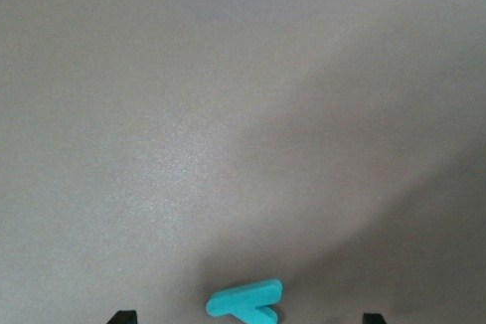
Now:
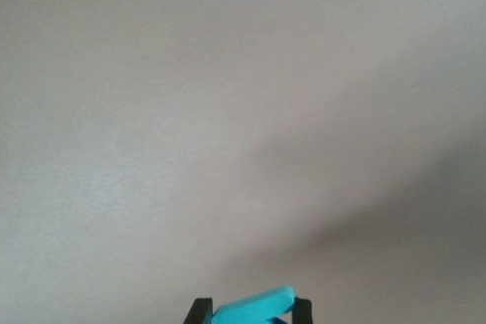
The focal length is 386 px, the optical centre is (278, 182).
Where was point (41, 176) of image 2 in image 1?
[30, 106]
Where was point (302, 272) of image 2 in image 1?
[413, 210]
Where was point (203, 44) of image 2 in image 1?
out of view
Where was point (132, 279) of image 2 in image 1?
[166, 240]
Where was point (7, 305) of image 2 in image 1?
[7, 288]
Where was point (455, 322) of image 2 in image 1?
out of view
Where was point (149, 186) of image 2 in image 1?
[177, 102]
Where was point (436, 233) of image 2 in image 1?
out of view
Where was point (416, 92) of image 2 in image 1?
out of view
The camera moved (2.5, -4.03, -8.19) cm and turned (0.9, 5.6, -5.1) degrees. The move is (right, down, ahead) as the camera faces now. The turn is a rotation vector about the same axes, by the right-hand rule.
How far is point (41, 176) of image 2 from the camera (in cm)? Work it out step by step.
Match in image 1: (30, 106)
Lens distortion: small
Corrected for the turn = (30, 106) rotated by (-0.9, -5.6, 5.1) degrees = (-18, 82)
Parallax in y = 82 - 176 = -94 px
Pixels from centre = 82 - 182 = -100 px
Depth = (focal length * move down - pixels from centre * move ahead) / parallax = (386 * (-4.03) - (-100) * (-8.19)) / (-94) = (-1555.58 - 819) / (-94) = -2374.58 / (-94) = 25.3 cm
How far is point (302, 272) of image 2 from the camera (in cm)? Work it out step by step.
Match in image 1: (413, 210)
Lens distortion: small
Corrected for the turn = (413, 210) rotated by (-0.9, -5.6, 5.1) degrees = (369, 225)
Parallax in x = 369 - 302 = 67 px
Pixels from centre = 369 - 278 = 91 px
Depth = (focal length * move right - pixels from centre * move ahead) / parallax = (386 * 2.5 - 91 * (-8.19)) / 67 = (965 - (-745.29)) / 67 = 1710.29 / 67 = 25.5 cm
